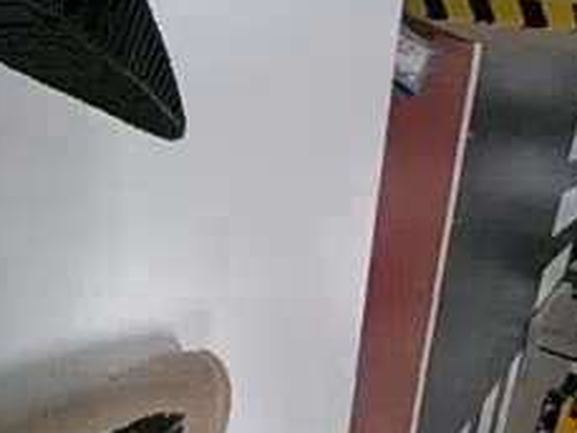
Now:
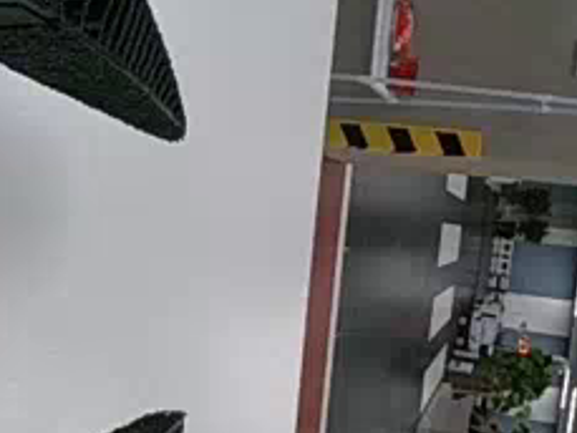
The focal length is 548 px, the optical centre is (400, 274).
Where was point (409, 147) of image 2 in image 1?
[541, 21]
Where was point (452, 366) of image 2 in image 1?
[575, 266]
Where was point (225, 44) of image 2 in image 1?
out of view
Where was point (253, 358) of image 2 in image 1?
[319, 208]
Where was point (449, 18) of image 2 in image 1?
out of view
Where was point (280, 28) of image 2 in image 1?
out of view
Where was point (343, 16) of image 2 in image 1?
out of view
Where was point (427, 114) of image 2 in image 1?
out of view
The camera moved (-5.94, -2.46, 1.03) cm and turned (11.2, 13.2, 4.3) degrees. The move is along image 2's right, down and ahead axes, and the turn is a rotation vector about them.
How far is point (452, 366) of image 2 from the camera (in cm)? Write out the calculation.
Same point in image 1: (575, 266)
Lens distortion: small
Without the rotation = (575, 266) rotated by (-11.2, -13.2, -4.3) degrees = (447, 364)
Disparity in x = 447 - 452 = -5 px, too small to triangulate
Depth by eye ≈ 925.2 cm
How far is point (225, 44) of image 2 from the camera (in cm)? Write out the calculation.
Same point in image 1: out of view, so can't triangulate
Depth by eye ≈ 34.7 cm
